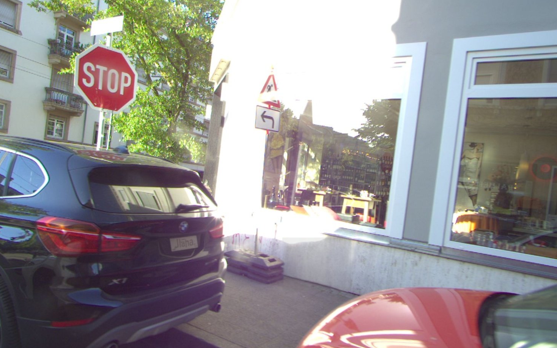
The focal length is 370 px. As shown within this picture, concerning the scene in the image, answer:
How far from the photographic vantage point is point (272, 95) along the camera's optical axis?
5.50 m

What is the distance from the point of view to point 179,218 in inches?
108

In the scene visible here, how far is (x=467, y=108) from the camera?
469 cm

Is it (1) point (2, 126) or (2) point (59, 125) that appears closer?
(1) point (2, 126)

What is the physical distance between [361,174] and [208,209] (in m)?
12.7

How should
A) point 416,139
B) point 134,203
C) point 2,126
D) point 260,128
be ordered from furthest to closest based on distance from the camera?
point 2,126
point 260,128
point 416,139
point 134,203

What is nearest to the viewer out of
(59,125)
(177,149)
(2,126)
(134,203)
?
(134,203)

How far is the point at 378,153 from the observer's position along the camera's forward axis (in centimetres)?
1506

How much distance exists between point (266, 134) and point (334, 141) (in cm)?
1098

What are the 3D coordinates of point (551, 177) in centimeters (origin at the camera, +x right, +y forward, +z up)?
(601, 835, -8)

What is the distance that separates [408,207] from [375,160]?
1001 cm

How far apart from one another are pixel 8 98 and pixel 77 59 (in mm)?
24779

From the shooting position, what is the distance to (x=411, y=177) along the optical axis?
4932 mm

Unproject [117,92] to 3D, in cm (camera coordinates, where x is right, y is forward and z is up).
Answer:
(-235, 546, 113)

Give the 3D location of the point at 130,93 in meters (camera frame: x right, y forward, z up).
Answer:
(-2.22, 5.63, 1.17)

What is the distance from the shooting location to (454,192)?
184 inches

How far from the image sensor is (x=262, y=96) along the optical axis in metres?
5.30

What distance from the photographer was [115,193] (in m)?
2.67

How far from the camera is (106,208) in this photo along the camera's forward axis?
2.38 m

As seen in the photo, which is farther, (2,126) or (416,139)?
(2,126)

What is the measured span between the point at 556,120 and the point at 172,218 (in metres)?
7.81

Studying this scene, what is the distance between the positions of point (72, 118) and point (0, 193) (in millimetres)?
29730

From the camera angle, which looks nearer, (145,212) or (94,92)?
(145,212)
